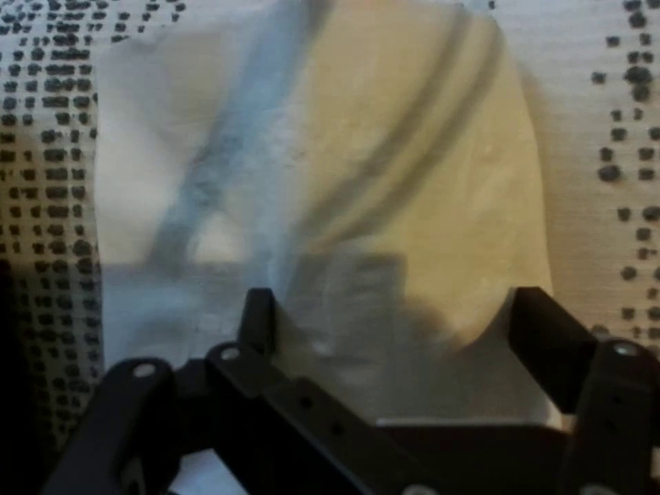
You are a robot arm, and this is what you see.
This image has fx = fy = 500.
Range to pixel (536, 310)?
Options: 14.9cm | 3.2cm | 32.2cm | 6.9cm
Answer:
14.9cm
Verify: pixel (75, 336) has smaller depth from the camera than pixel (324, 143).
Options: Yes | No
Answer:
No
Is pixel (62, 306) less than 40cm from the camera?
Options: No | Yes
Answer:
Yes
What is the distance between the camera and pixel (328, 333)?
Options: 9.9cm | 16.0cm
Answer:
16.0cm
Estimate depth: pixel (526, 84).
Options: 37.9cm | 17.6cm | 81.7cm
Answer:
17.6cm
